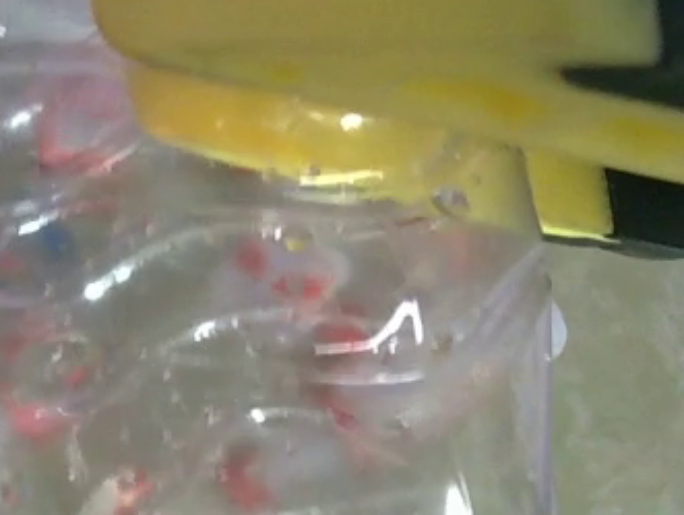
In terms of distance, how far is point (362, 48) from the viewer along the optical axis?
0.048m

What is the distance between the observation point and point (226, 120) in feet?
0.324

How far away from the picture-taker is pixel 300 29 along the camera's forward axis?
0.166ft

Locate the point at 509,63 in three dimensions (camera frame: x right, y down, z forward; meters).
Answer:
(0.009, -0.010, 0.044)

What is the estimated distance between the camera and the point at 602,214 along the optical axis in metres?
0.115

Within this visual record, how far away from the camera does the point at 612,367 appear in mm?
528

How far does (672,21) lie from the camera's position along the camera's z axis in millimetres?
40

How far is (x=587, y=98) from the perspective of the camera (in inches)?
1.75

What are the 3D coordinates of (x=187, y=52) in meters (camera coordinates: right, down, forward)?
(-0.011, -0.014, 0.057)

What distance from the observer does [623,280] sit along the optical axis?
557mm

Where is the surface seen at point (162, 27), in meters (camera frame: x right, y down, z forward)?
(-0.013, -0.016, 0.057)

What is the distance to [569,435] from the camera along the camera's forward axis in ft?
1.643
